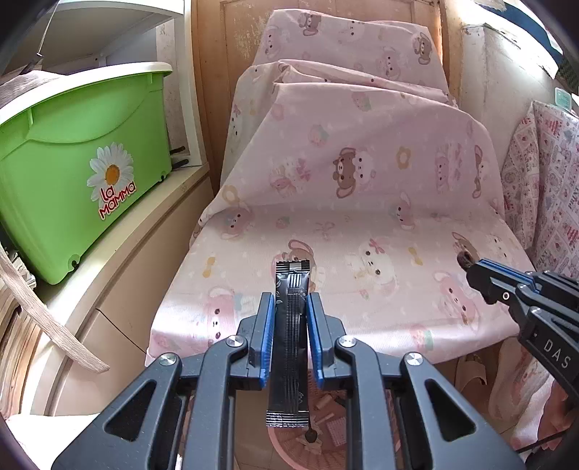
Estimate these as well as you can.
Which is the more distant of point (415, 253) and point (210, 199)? point (210, 199)
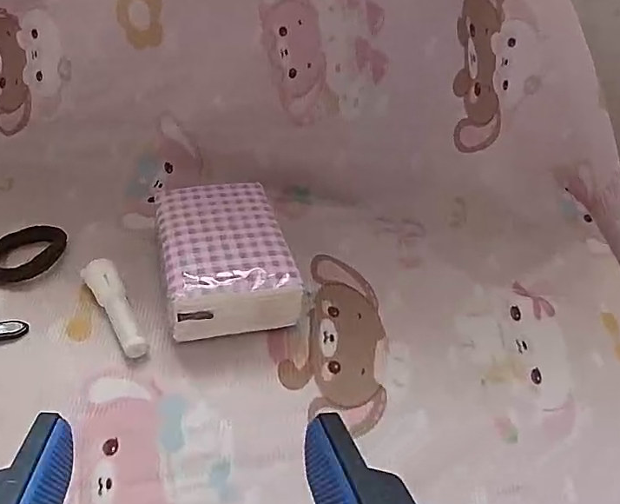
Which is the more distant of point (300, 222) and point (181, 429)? point (300, 222)
